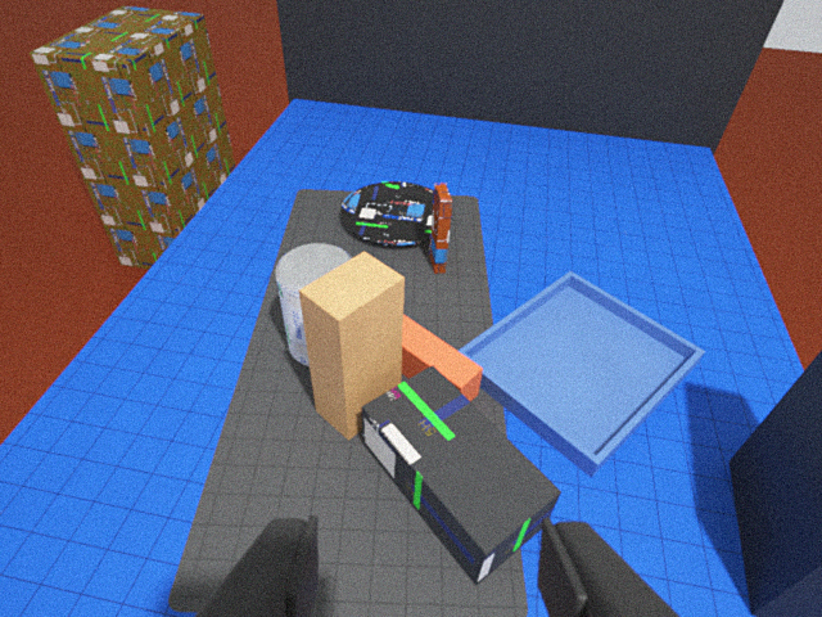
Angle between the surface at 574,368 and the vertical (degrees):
90
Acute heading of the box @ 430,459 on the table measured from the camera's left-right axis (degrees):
52
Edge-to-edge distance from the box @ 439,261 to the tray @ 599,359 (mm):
112
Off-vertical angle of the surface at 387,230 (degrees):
90
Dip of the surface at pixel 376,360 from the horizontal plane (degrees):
90
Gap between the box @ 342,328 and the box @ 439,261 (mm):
174
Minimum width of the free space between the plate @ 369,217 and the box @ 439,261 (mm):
13
